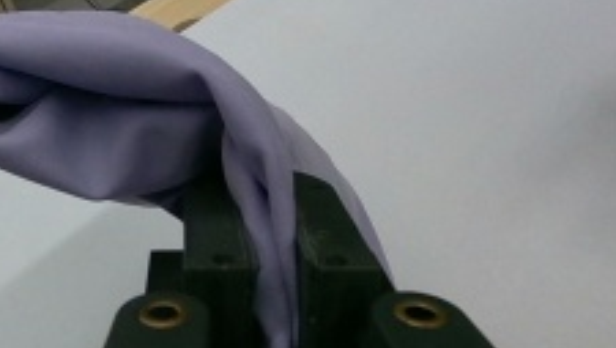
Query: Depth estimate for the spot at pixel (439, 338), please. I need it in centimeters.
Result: 7.0 centimeters
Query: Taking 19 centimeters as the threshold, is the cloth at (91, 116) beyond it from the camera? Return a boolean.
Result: false
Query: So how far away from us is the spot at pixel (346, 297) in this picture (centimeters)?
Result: 8.0 centimeters
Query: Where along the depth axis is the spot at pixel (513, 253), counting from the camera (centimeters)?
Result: 33.8 centimeters
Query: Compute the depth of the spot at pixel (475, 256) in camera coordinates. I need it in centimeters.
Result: 33.7 centimeters
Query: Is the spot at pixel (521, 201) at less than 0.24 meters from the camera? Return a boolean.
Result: false
